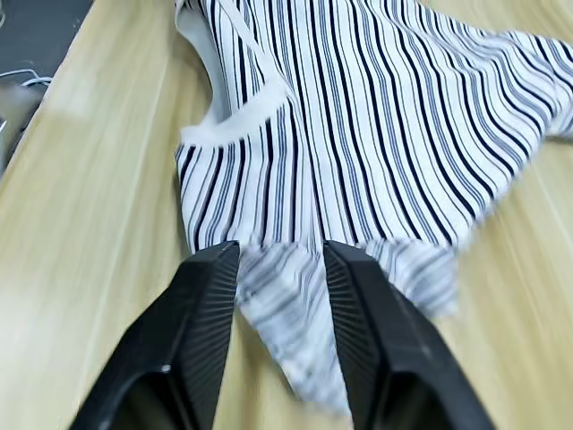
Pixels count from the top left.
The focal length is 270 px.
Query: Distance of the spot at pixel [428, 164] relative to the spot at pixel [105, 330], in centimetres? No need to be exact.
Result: 24
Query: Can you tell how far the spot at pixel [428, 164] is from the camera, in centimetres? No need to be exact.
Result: 21
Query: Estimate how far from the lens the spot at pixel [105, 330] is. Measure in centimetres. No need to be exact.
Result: 15
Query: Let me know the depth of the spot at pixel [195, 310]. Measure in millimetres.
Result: 62
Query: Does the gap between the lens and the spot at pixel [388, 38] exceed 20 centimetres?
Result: Yep.
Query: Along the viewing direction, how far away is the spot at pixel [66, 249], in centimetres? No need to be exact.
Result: 17
